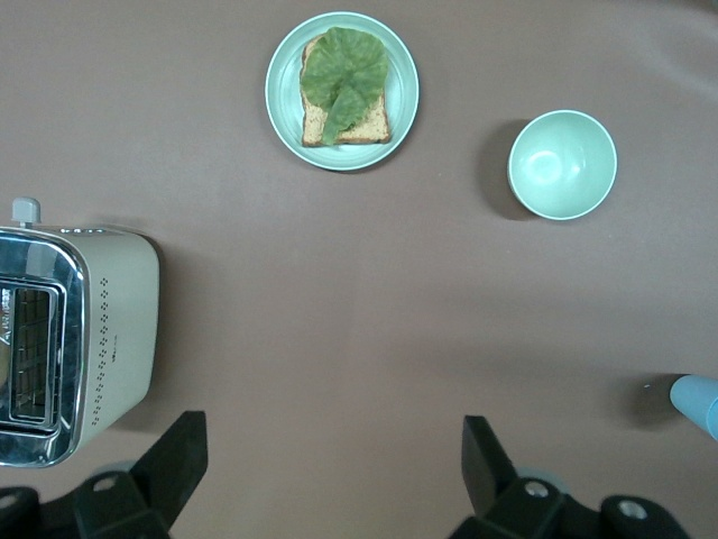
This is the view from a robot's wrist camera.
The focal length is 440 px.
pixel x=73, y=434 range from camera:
457 millimetres.
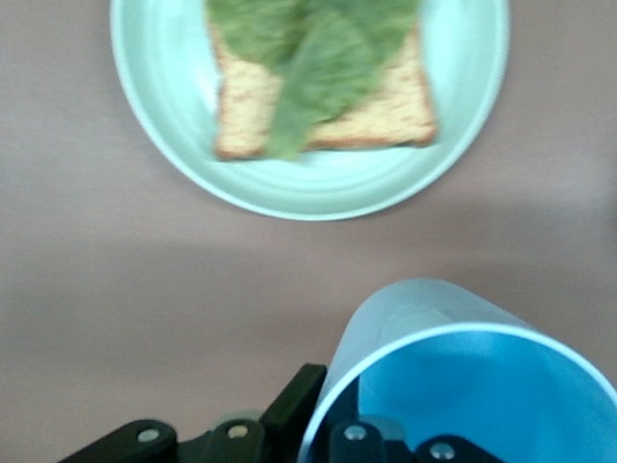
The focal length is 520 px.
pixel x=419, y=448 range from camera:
111 millimetres.
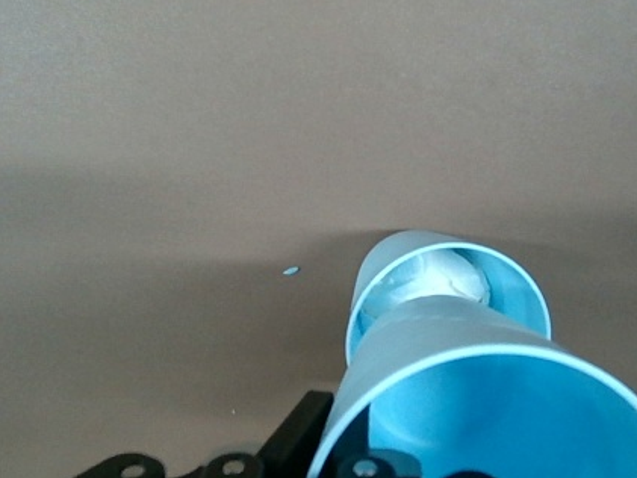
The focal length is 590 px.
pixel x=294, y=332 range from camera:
294 millimetres.
